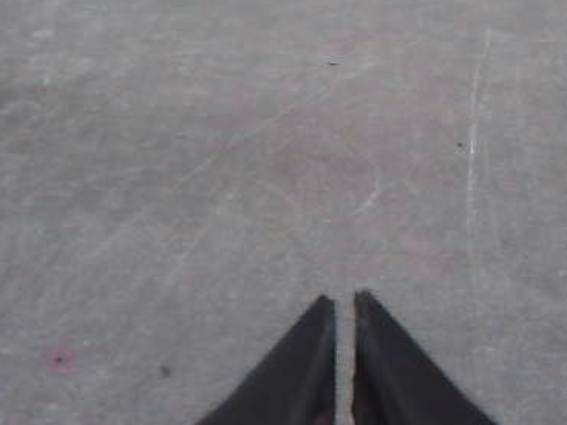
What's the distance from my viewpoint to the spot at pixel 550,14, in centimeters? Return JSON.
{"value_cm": 53.1}
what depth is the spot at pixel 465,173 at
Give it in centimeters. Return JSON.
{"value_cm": 35.4}
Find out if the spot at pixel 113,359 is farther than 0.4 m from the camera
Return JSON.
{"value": false}
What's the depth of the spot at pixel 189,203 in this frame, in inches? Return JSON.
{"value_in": 12.9}
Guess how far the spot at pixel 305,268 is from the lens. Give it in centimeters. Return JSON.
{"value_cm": 29.6}
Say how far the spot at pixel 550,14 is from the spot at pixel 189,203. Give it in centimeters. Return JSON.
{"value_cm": 36.0}
